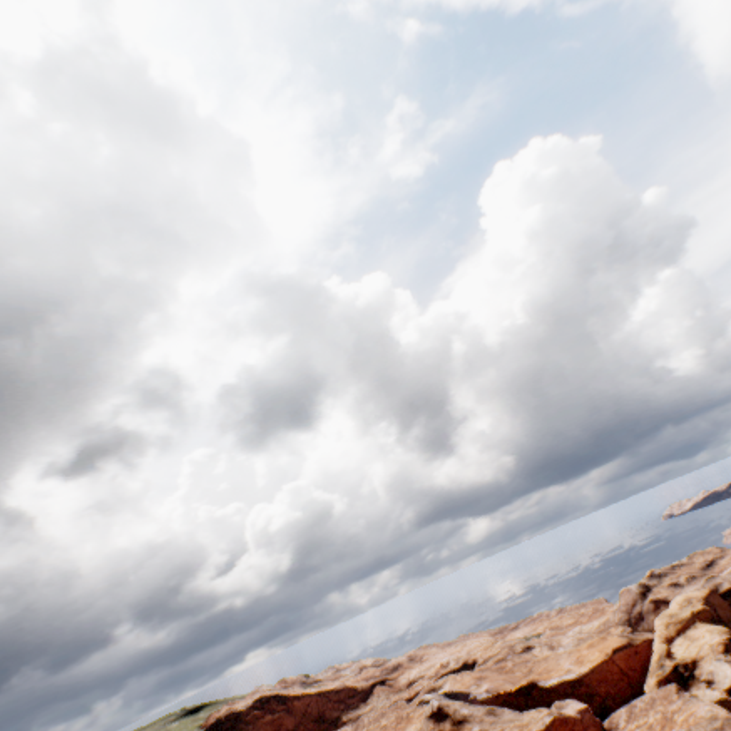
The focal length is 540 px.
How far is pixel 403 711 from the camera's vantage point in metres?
63.5

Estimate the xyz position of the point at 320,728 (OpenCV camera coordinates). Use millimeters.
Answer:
(-6497, 53339, 74576)

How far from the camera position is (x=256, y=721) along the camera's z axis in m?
76.2

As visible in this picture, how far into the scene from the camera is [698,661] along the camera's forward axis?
54.4 meters

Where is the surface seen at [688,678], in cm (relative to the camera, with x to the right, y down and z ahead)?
(3398, 3317, 5319)

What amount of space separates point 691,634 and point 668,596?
14.9 metres

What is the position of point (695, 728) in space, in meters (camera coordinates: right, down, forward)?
(25.08, 27.80, 38.19)

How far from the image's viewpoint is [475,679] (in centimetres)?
6609

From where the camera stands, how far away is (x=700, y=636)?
5715 cm

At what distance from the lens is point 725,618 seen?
62764 mm

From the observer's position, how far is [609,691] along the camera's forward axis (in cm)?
5862

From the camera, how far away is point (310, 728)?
74.7 m

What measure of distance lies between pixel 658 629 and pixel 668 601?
12.9 metres

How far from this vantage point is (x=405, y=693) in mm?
76423
